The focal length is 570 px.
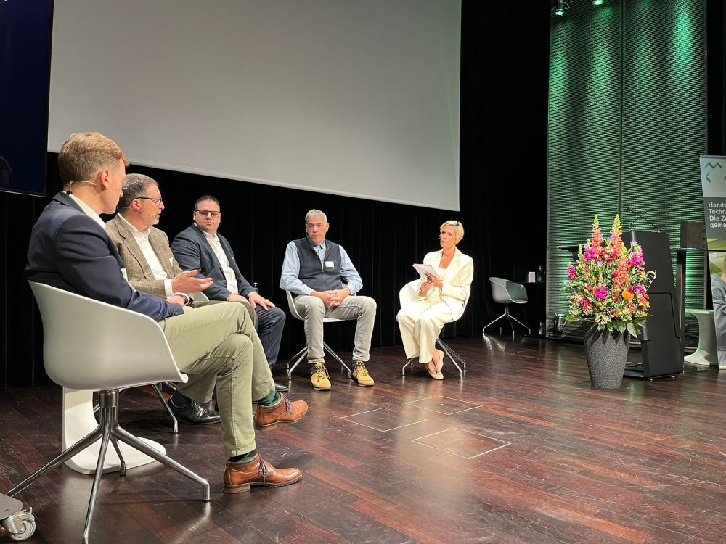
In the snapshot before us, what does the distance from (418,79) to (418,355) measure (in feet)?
10.7

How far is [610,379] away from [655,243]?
1225mm

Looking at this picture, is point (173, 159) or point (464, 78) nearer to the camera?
point (173, 159)

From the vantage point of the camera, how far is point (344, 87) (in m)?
5.52

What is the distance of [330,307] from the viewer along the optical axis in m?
4.35

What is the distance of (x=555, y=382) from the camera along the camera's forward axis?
432 centimetres

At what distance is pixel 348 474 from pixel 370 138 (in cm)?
409

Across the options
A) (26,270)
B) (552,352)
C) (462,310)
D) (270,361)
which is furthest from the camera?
(552,352)

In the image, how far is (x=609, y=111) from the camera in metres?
7.05

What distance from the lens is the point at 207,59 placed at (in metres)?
4.54

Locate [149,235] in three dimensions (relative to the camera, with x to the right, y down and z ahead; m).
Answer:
(-1.18, -0.20, 3.14)

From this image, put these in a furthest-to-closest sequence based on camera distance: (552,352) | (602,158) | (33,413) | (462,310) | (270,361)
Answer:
(602,158) → (552,352) → (462,310) → (270,361) → (33,413)

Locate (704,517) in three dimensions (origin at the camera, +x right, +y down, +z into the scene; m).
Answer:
(1.15, 0.83, 1.92)

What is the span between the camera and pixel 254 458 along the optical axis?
213cm

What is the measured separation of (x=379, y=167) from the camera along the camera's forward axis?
5.91 meters

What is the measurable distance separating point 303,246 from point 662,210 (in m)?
4.43

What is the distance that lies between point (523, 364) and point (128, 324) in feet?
13.4

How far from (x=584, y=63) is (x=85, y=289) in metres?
7.21

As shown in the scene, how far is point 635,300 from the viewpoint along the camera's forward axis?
3977 mm

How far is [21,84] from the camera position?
3344 mm

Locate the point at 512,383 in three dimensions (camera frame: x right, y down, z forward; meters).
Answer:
(1.13, 0.84, 4.29)

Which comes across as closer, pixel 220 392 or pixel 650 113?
pixel 220 392

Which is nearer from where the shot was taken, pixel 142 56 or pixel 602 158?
pixel 142 56
